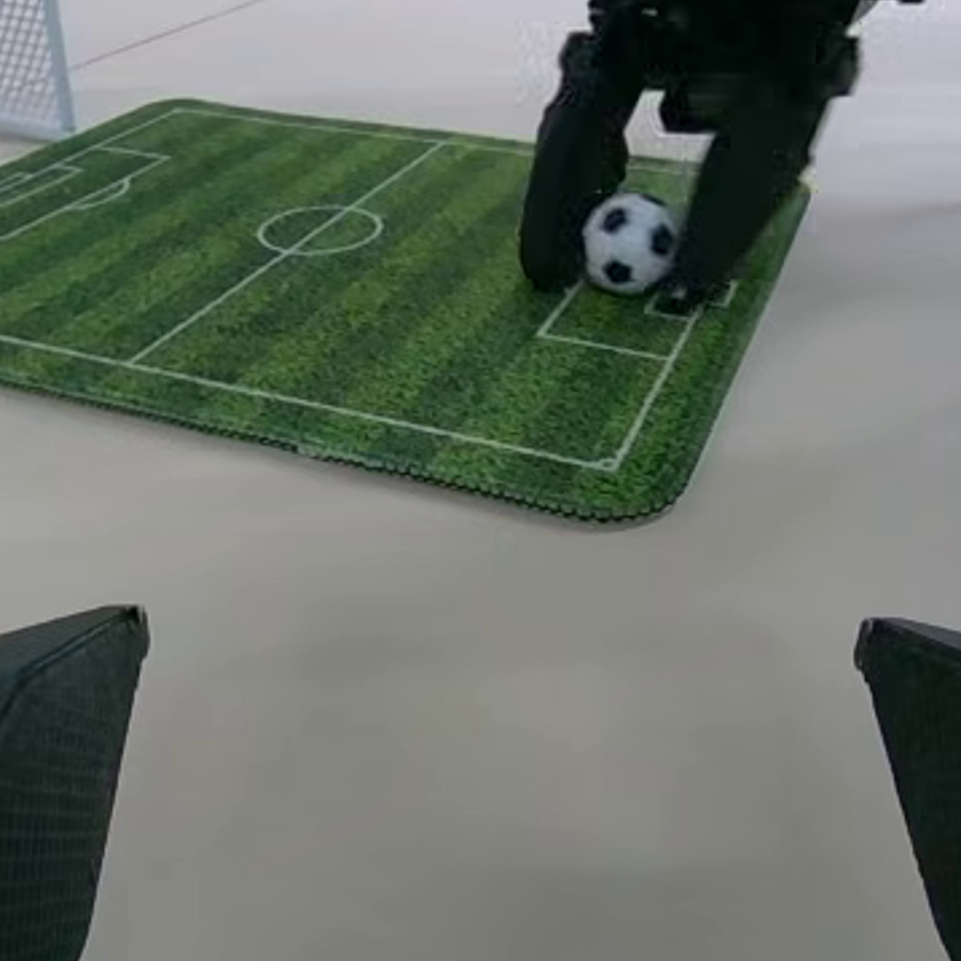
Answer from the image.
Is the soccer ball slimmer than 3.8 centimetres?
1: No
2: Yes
2

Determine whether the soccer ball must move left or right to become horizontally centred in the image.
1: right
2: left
2

